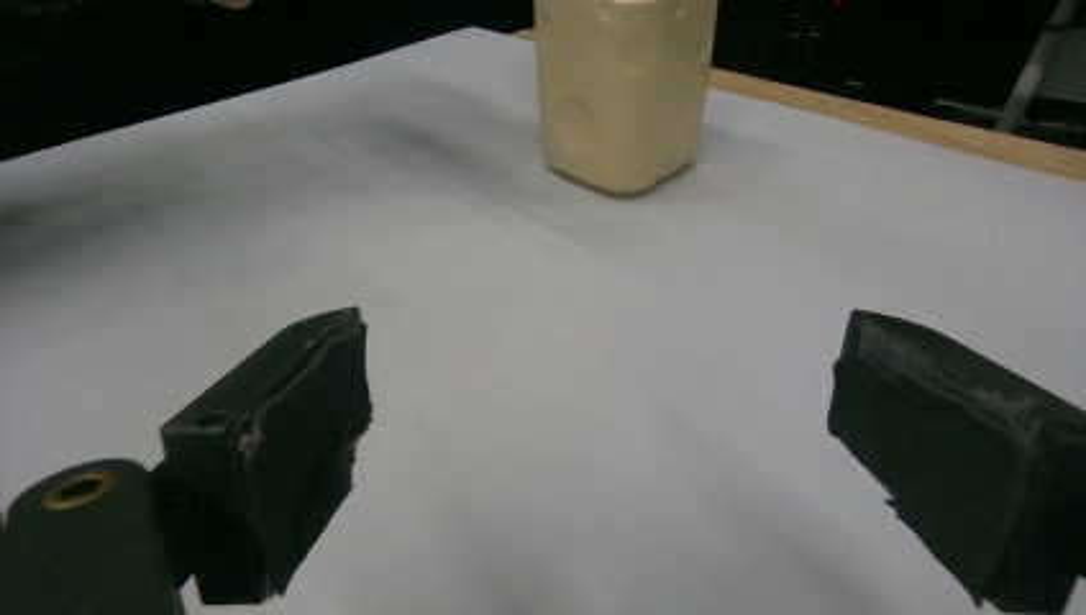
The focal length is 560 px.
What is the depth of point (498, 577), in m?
0.171
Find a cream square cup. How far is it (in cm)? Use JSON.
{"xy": [623, 85], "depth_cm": 28.8}
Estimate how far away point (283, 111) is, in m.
0.477
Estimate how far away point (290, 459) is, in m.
0.070
